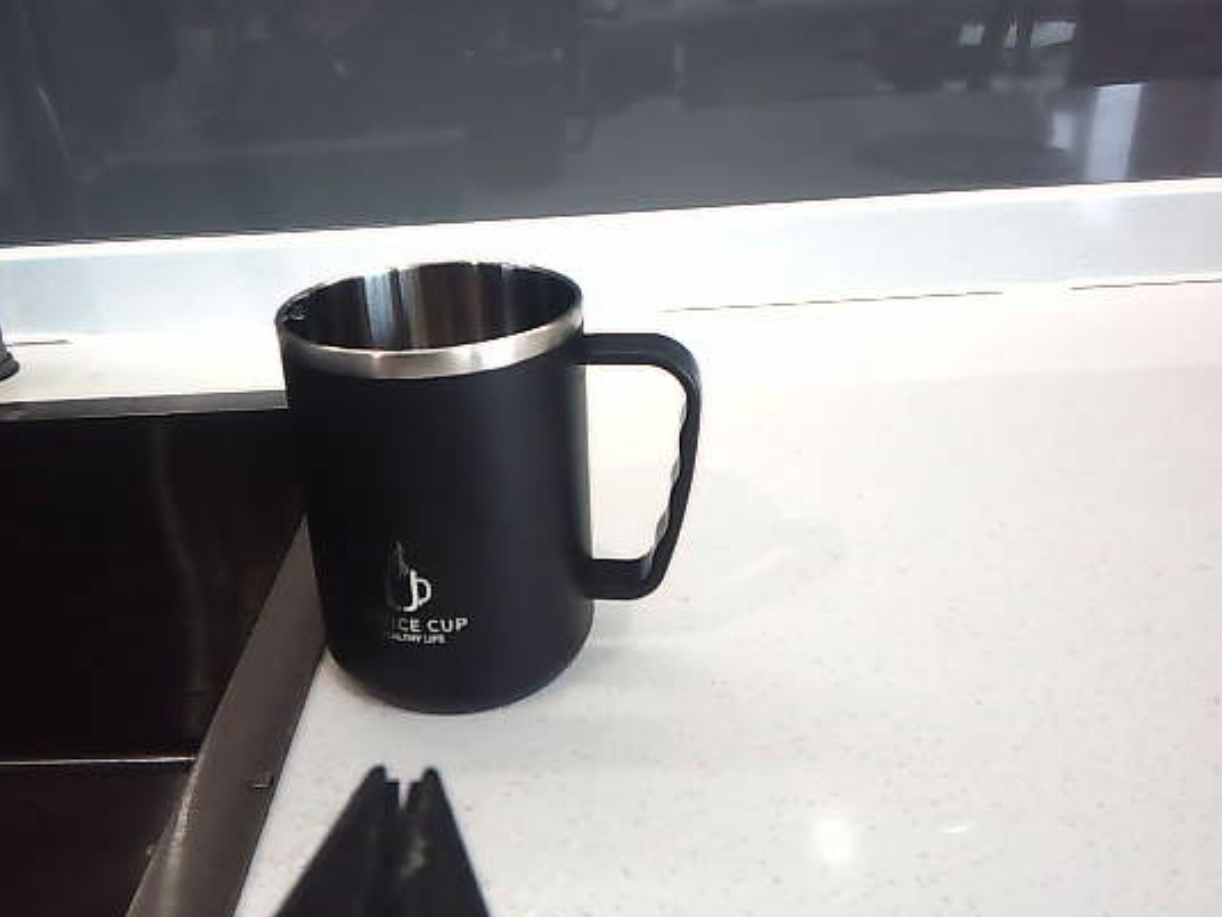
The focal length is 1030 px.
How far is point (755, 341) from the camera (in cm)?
55.5
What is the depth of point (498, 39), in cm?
57.2
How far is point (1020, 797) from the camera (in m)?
0.25
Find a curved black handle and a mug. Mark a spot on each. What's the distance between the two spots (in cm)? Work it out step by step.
Curved black handle: at (632, 578), depth ≈ 29.9 cm
Mug: at (434, 377), depth ≈ 24.6 cm
Offset across the image ≈ 7.8 cm
Depth offset = 29.9 − 24.6 = 5.3 cm
Total distance = √(offset across the image² + depth offset²) = √(7.8² + 5.3²) = 9.4 cm
